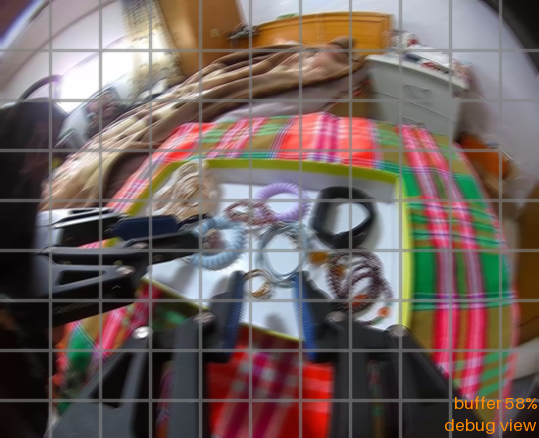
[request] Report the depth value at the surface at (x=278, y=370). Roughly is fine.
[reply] 12 cm.
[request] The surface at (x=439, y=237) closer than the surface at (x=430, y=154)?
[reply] Yes.
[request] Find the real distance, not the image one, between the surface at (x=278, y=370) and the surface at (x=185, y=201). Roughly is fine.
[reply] 18 cm.
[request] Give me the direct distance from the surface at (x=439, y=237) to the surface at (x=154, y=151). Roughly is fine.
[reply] 58 cm.
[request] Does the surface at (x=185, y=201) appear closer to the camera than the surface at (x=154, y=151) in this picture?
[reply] Yes.
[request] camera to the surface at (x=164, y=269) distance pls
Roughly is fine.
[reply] 18 cm.
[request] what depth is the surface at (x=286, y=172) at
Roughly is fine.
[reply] 21 cm.
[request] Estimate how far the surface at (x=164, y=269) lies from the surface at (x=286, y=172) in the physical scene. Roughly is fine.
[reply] 16 cm.
